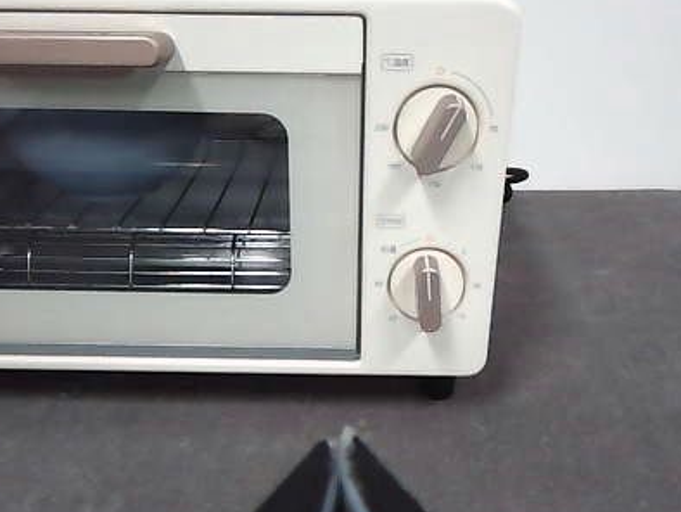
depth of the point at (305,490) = 106mm.
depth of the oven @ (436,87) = 335mm.
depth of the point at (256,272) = 380mm.
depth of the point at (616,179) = 772mm.
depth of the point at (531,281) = 566mm.
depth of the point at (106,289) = 384mm.
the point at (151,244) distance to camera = 377mm.
